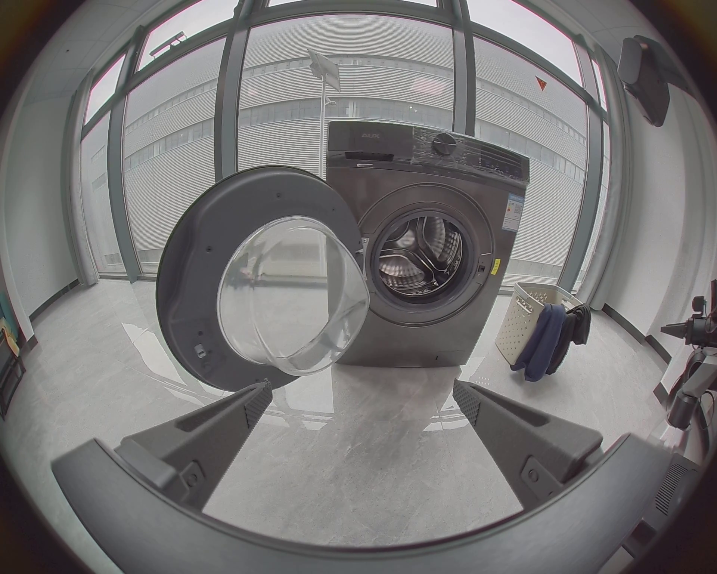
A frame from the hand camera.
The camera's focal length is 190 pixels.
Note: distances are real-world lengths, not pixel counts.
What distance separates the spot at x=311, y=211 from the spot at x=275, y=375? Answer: 339 millimeters.
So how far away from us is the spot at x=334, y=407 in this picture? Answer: 607 millimeters.
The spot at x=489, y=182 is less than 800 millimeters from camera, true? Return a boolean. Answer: True
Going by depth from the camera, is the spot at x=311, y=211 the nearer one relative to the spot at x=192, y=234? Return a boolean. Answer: False
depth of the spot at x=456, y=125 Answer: 914 millimeters.
